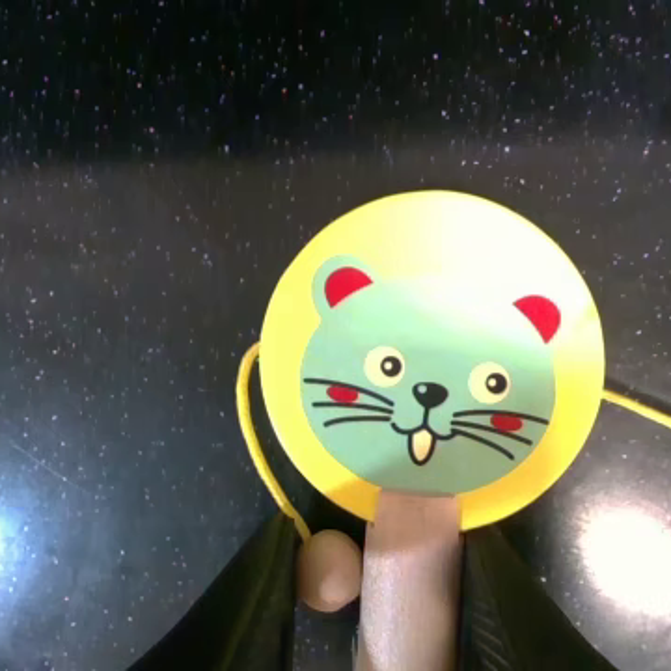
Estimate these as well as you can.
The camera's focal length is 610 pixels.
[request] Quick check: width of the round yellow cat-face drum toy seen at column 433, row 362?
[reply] Looks like 0.05 m.
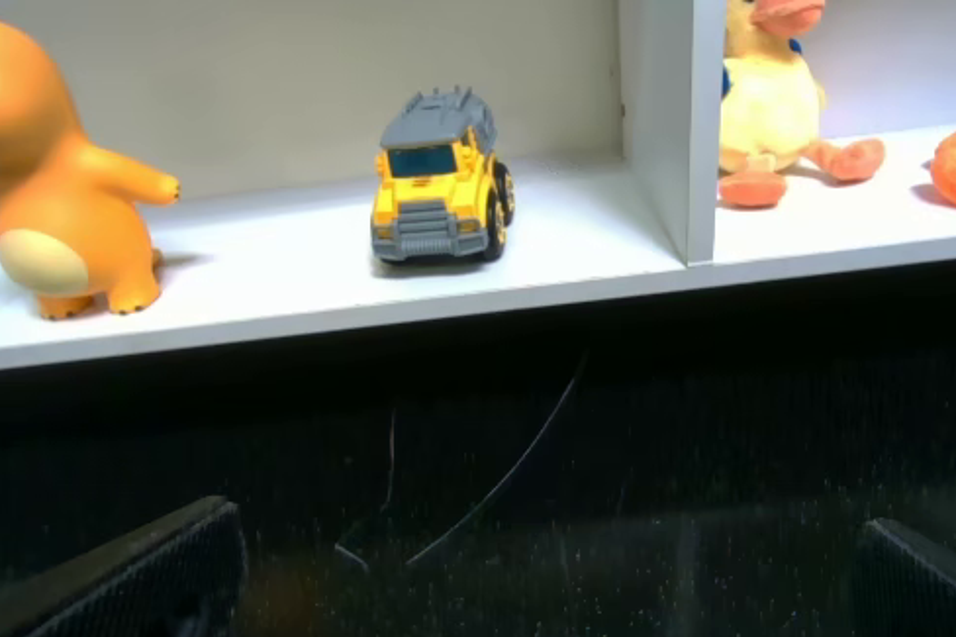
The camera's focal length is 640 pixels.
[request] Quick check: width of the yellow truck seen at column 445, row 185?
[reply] Looks like 0.07 m.
